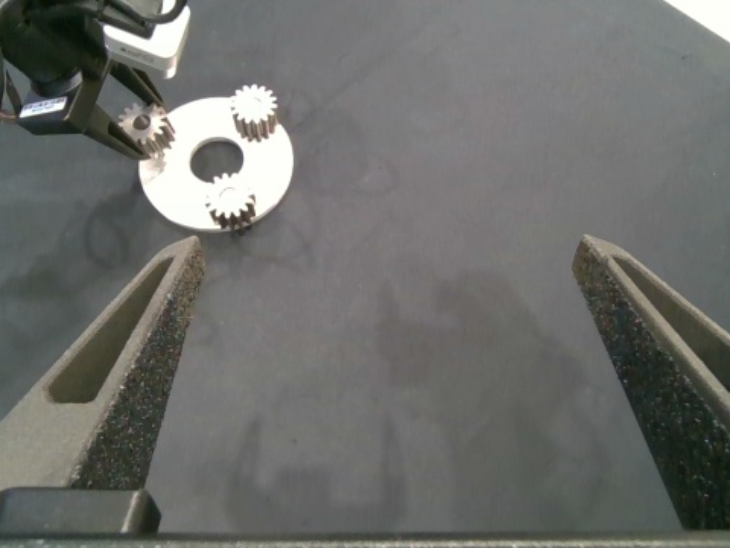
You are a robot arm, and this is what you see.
depth of pixel (510,107): 50.1 centimetres
distance camera to pixel (160,317): 9.4 centimetres
farther target (pixel (291,79), pixel (464,311)): Pixel (291,79)
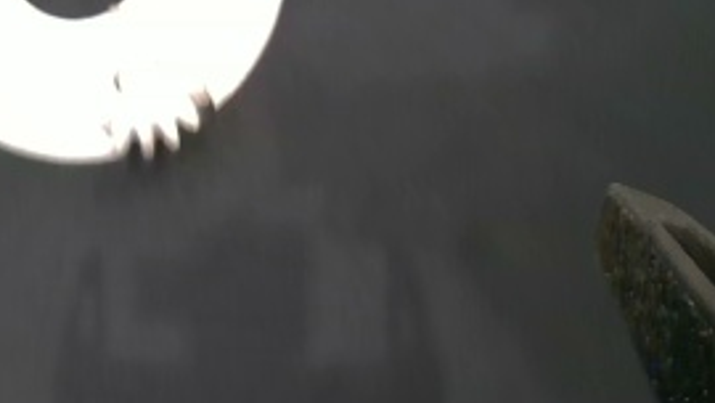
depth of pixel (401,46): 29.5 centimetres
distance camera to pixel (231,300): 28.6 centimetres
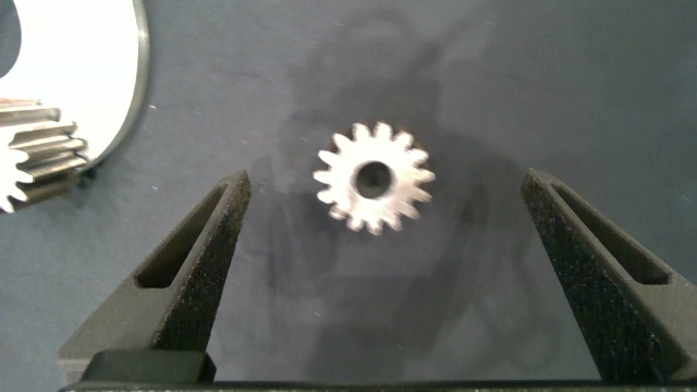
depth of pixel (607,280): 7.9 centimetres
distance camera to pixel (361,206): 13.4 centimetres
